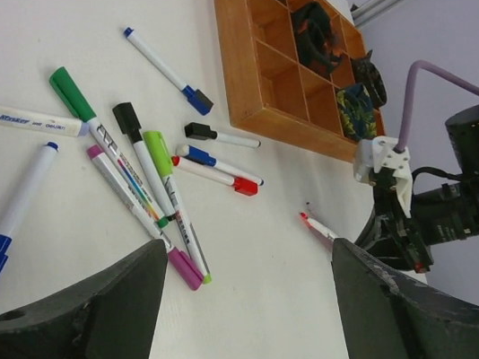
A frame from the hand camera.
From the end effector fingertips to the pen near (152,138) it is 183 mm.
